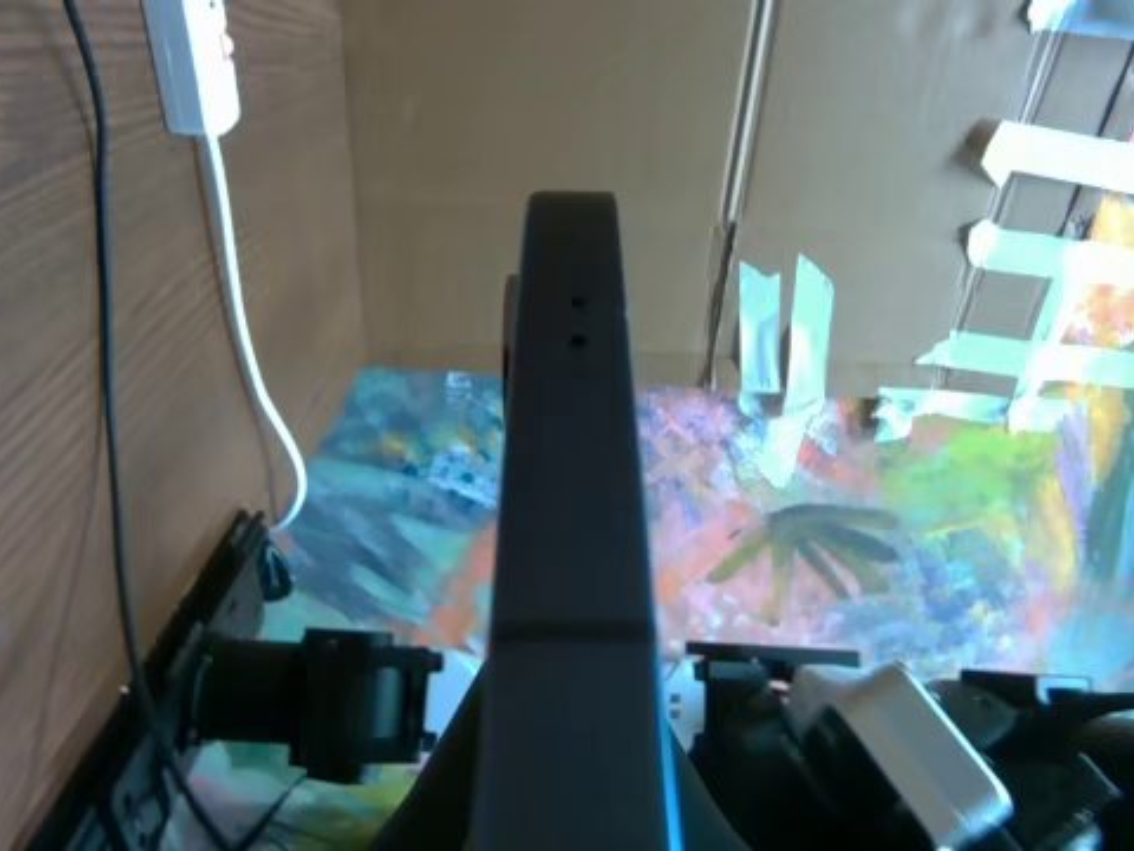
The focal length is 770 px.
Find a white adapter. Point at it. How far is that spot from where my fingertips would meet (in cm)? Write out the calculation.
Where the fingertips would meet: pixel (566, 698), depth ~ 9.5 cm
White adapter: pixel (201, 86), depth ~ 45.3 cm
Ahead = object depth - fingertip depth = 45.3 - 9.5 = 35.8 cm
Right of the fingertips ~ -22.0 cm
Down from the fingertips ~ -23.6 cm
Total distance = sqrt(ahead**2 + right**2 + down**2) = sqrt(35.8**2 + (-22.0)**2 + (-23.6)**2) = 48.2 cm
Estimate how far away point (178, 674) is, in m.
0.456
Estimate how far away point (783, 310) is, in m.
0.954
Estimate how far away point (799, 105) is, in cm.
83.5
